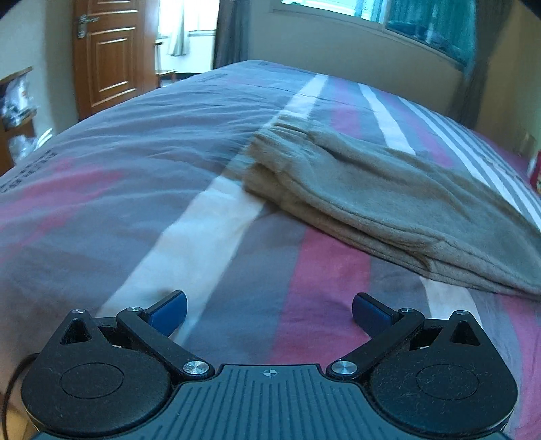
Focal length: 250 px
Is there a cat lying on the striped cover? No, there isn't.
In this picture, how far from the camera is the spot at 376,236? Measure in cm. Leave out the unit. 16.7
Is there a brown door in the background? Yes, there is.
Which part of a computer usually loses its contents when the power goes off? The RAM.
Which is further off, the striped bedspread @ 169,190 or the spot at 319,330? striped bedspread @ 169,190
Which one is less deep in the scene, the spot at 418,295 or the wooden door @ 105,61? spot at 418,295
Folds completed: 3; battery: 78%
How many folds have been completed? 3 folds have been completed.
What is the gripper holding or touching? Nothing that can be seen.
